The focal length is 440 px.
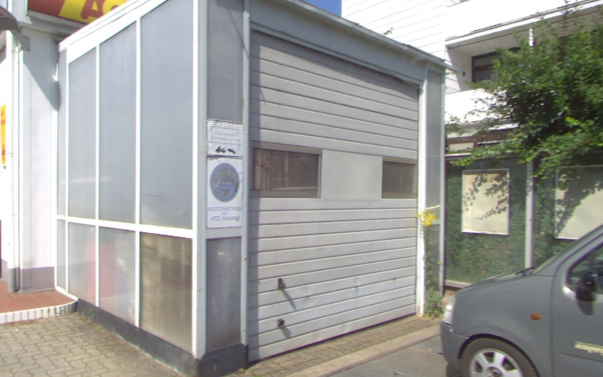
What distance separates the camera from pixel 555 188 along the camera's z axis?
6.02 metres

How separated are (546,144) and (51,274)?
22.2 feet

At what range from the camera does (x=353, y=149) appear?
17.0 feet

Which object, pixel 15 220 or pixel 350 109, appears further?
pixel 15 220

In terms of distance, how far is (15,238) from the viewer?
18.9 feet

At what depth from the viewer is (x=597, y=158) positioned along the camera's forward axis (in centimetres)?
575

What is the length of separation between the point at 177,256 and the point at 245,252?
613mm

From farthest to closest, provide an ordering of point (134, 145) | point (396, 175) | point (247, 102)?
point (396, 175)
point (134, 145)
point (247, 102)

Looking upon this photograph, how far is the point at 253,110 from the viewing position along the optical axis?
407 centimetres

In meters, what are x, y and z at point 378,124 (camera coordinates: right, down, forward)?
(0.92, -0.74, 5.52)

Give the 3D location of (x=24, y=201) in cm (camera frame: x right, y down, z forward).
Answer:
(-384, 16, 574)

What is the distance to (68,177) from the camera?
5.68 metres

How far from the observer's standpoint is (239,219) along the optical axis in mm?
3865

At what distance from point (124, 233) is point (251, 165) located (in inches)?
65.9

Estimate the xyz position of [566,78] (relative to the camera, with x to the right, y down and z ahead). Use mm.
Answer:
(3044, -1222, 5561)

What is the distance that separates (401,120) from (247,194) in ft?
9.08

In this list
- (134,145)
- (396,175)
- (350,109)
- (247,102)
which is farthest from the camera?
(396,175)

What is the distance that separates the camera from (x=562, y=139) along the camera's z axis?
225 inches

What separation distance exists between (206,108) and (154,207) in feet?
3.68

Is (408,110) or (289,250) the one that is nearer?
(289,250)

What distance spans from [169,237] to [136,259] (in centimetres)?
63

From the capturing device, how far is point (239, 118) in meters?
3.89

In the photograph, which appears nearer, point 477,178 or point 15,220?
point 15,220
